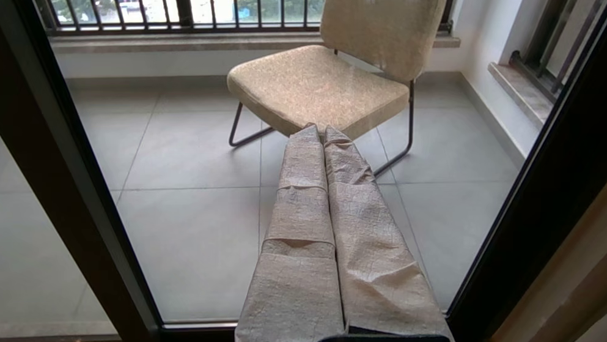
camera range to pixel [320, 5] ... 210 cm
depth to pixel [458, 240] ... 151 cm
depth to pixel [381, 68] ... 168 cm
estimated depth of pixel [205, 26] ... 216 cm
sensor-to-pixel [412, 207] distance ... 162 cm
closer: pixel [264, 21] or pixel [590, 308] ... Pixel [590, 308]
